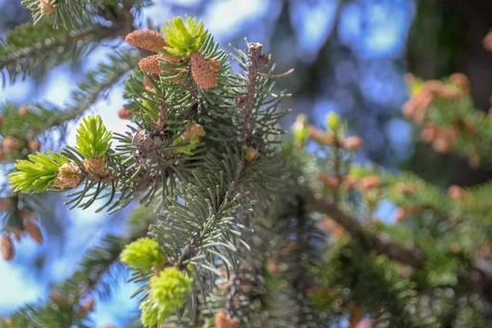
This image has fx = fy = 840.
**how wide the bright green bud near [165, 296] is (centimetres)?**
1.6cm or so.

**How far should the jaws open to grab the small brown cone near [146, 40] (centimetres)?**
Around 0.9cm, I'd say.

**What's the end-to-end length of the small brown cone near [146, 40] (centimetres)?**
Roughly 1.9cm at its longest.

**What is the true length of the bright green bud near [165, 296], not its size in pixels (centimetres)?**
around 2.8cm

